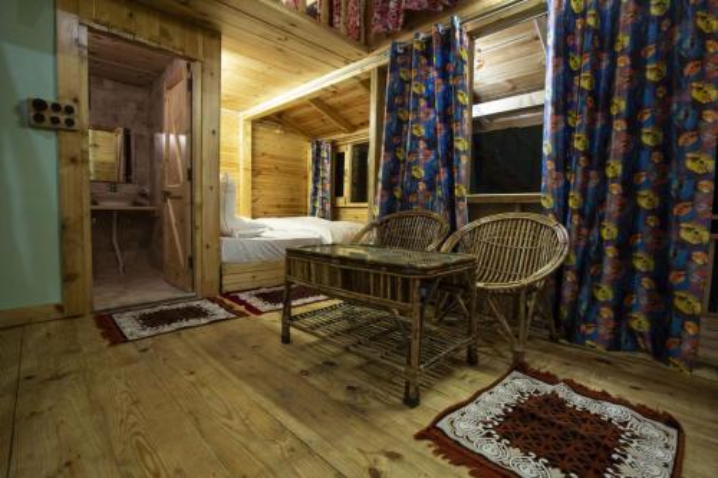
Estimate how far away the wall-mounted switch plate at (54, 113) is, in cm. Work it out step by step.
Endpoints: (24, 109), (77, 115)
True size ≈ 34.4 cm
Size in pixels = √((77 − 24)² + (115 − 109)²) = 53 px
Focal length ≈ 340 px
Distance = focal length × true size / size in pixels = 340 × 34.4 / 53 = 220.7 cm
